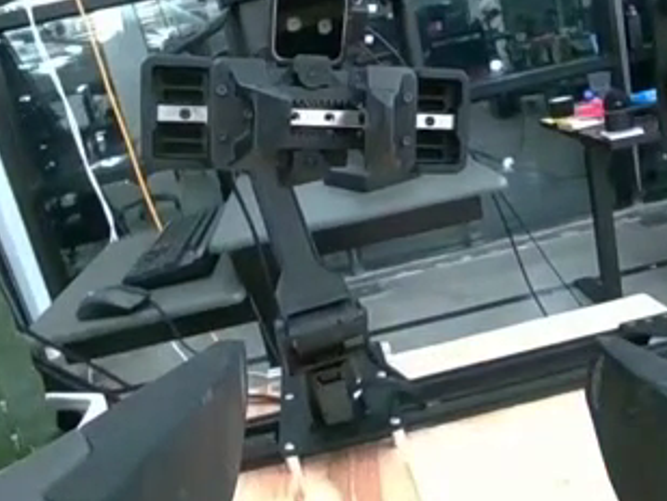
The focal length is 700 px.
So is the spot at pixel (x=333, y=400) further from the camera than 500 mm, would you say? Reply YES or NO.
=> YES
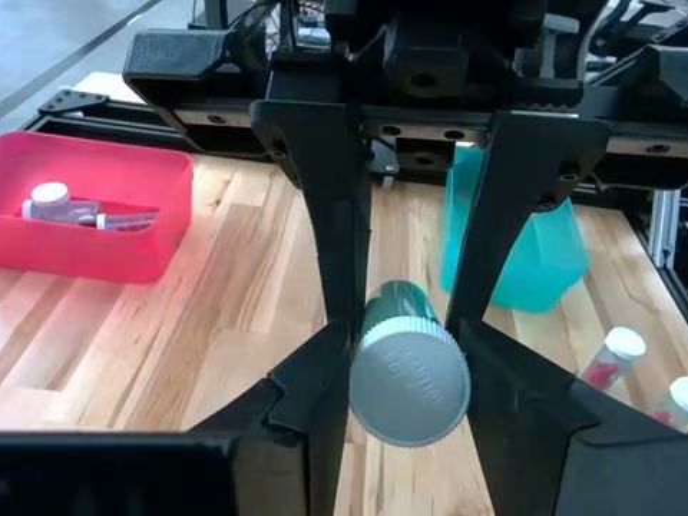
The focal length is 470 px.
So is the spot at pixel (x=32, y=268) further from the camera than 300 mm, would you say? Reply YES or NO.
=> YES
